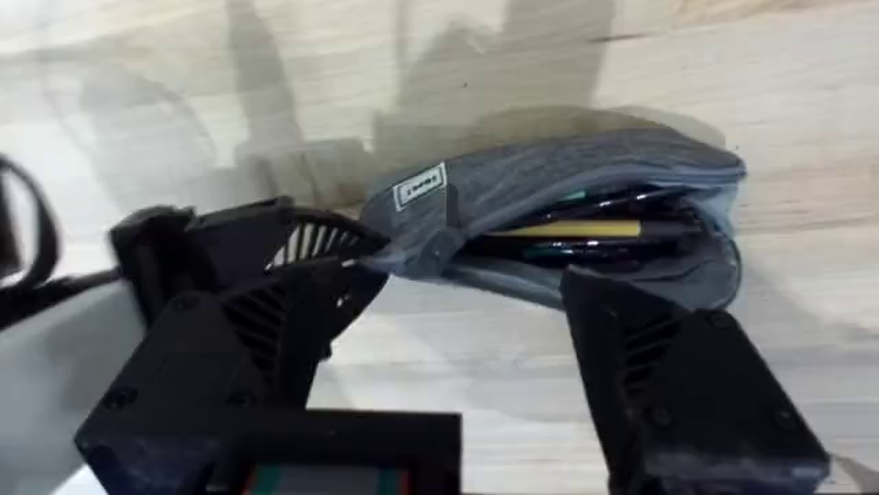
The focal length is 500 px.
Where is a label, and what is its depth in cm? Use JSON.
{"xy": [429, 180], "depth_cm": 30.2}
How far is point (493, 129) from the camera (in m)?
0.33
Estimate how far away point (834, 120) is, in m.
0.30
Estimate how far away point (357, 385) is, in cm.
43.3
